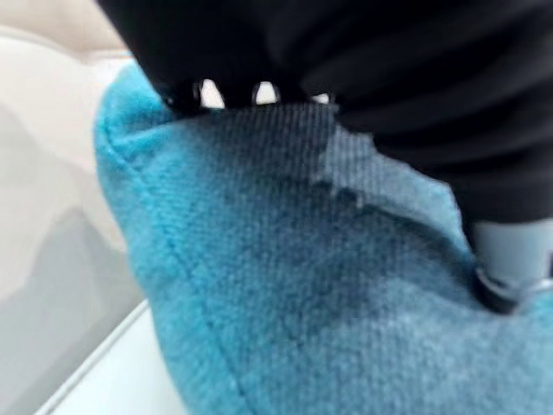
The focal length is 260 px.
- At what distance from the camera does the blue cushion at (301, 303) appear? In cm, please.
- approximately 8.7 centimetres
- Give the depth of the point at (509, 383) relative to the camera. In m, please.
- approximately 0.081 metres
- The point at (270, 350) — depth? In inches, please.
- approximately 3.3 inches
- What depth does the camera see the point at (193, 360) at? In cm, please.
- approximately 8.8 centimetres
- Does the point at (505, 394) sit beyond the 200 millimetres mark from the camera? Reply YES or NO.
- NO
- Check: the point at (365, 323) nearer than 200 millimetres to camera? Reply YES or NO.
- YES
